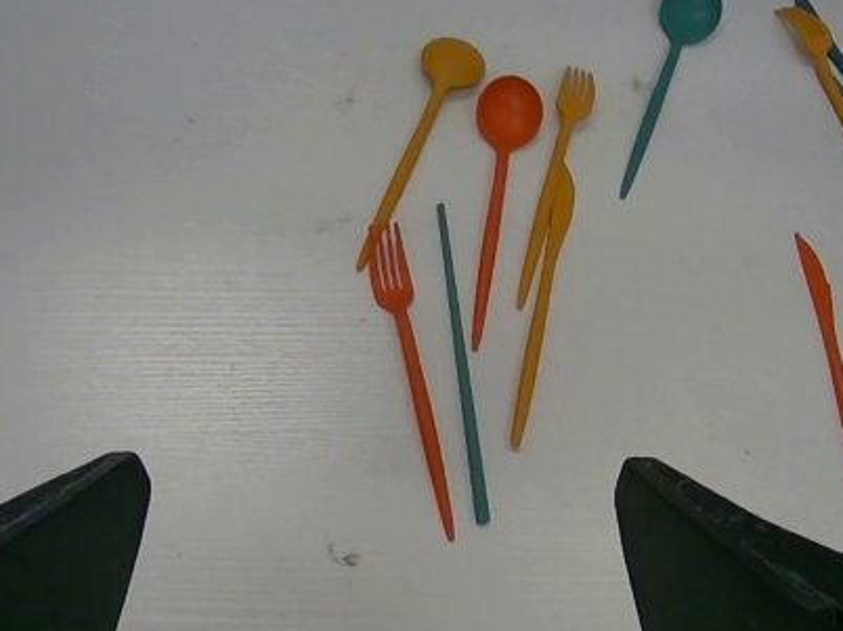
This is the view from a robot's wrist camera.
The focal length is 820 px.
In image coordinates where y increases downward, which object has the smaller y value: the red spoon at 510,107 or the teal stick at 449,269? Answer: the red spoon
On which side of the red spoon at 510,107, right or left as the camera sees it, should a brace go so it doesn't tip when the gripper pushes it sideways? Answer: right
